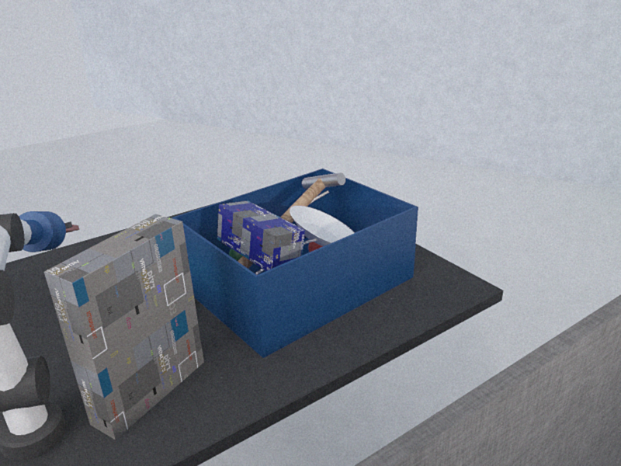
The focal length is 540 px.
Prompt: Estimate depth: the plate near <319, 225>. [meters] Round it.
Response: About 1.14 meters.

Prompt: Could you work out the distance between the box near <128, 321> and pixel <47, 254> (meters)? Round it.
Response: About 0.66 meters.

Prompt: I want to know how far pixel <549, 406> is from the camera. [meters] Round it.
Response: About 0.62 meters.

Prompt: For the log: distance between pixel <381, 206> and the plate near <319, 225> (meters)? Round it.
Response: About 0.15 meters.

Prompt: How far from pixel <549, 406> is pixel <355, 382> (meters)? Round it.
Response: About 1.52 meters.

